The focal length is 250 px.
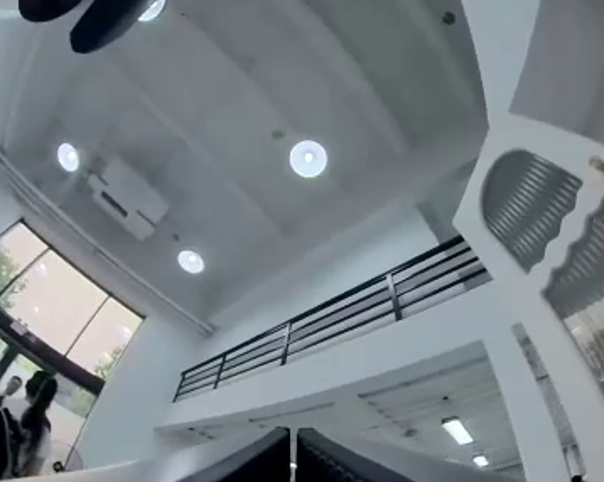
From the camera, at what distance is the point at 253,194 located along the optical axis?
5.210 meters

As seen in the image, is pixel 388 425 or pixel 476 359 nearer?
pixel 476 359

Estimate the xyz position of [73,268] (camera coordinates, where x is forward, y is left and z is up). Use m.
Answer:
(4.308, 4.839, -0.328)

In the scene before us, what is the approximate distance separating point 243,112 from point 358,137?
2105 mm

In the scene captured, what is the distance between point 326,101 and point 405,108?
142.2cm

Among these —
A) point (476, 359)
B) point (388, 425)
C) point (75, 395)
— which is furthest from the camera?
point (75, 395)

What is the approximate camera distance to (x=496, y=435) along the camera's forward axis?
2.788 metres

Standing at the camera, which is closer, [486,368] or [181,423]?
[486,368]

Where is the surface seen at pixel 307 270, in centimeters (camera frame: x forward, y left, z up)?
(463.6, -10.8, -53.5)

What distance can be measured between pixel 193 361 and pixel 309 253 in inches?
144.22

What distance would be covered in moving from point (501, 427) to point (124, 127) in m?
8.584

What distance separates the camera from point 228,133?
4.694 m

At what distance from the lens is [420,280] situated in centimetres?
260.8

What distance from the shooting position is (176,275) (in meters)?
5.867

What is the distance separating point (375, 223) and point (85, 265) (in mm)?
5751

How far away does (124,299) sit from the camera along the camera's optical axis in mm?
4698

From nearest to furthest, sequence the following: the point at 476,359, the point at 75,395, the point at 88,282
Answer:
the point at 476,359 < the point at 75,395 < the point at 88,282

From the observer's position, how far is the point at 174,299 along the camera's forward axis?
5.446 m

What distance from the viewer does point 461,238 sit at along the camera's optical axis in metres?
2.600

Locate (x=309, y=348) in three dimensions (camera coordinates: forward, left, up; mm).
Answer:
(2918, -97, -1307)

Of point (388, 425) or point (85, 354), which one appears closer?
point (388, 425)

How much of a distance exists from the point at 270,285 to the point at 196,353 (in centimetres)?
255.7

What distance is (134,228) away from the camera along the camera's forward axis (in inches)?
183.57
